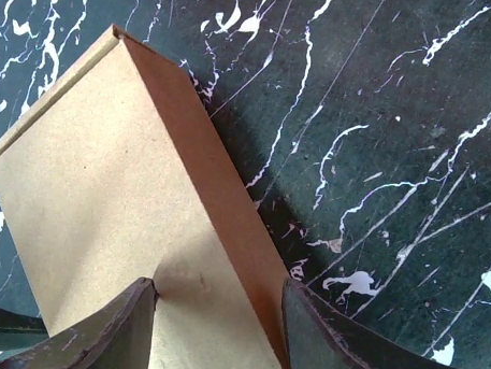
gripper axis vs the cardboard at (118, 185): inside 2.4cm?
nope
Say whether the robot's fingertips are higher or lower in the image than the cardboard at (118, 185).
lower
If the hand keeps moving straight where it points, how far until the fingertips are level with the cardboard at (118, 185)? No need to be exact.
4cm
